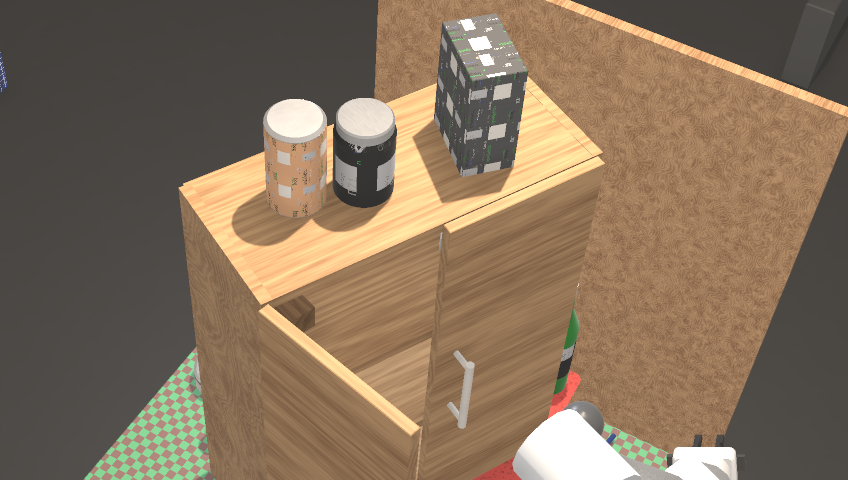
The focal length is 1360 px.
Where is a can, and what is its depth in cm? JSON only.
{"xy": [295, 157], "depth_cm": 140.7}
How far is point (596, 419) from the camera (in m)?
1.970
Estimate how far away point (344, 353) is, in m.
1.603
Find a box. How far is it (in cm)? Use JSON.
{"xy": [479, 94], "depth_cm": 144.6}
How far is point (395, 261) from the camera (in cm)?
170.1
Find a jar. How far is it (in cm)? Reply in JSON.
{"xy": [364, 152], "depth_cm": 142.6}
